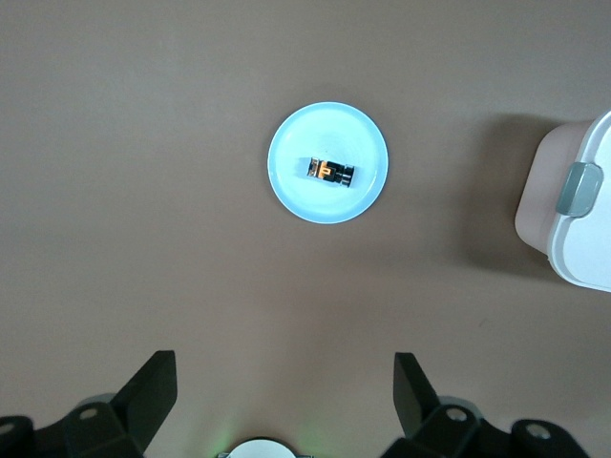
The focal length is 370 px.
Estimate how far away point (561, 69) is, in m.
0.555
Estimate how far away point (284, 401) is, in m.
0.691
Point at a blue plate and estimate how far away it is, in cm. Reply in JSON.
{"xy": [327, 131], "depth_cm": 57.0}
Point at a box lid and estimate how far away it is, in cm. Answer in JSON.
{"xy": [579, 239], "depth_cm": 45.6}
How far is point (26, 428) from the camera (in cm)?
9.8
